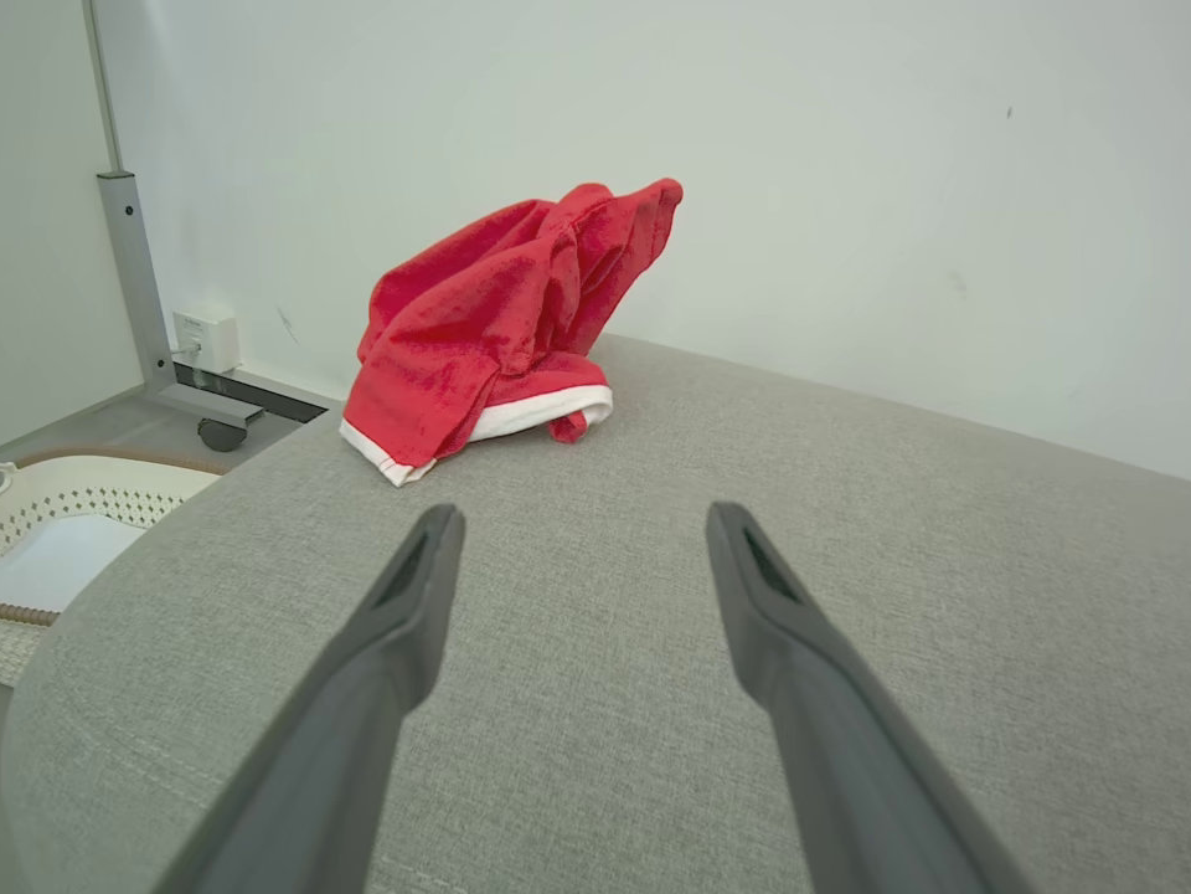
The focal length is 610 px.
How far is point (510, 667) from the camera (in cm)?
23.1
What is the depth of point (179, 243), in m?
0.984
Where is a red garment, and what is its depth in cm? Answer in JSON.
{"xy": [495, 306], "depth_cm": 34.2}
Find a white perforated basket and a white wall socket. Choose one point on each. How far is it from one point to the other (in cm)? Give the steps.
White perforated basket: pixel (125, 486), depth ~ 71.9 cm
White wall socket: pixel (207, 327), depth ~ 100.0 cm
Gap in the image plane ~ 24.4 cm
Depth gap = 100.0 - 71.9 = 28.1 cm
Total distance = sqrt(gap in the image plane**2 + depth gap**2) = sqrt(24.4**2 + 28.1**2) = 37.2 cm
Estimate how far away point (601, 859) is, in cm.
17.8
